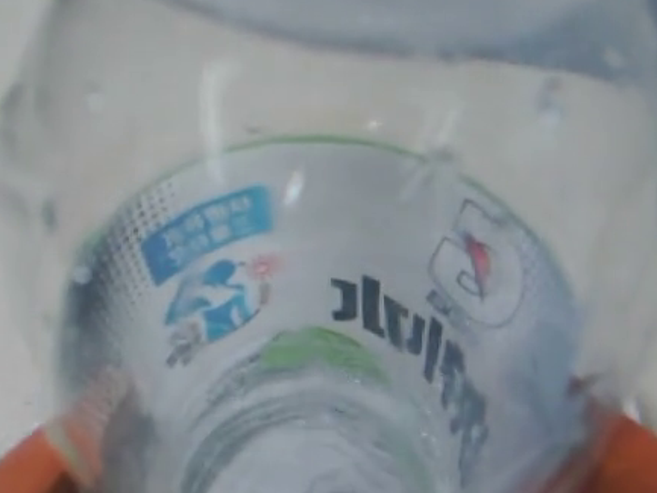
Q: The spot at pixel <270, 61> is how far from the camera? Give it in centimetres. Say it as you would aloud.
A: Thirty-eight centimetres
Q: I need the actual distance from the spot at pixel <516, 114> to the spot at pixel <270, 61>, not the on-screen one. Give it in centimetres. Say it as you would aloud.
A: Thirteen centimetres
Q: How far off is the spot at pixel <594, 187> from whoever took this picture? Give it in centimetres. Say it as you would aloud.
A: Thirty-five centimetres
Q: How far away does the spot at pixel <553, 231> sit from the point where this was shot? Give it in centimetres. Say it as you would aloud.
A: Thirty-three centimetres
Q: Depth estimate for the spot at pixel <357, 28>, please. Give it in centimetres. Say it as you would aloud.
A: Thirty-nine centimetres
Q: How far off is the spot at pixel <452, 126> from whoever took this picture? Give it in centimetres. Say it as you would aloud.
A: Thirty-six centimetres
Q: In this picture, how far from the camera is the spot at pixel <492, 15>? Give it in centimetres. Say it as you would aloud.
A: Forty-one centimetres
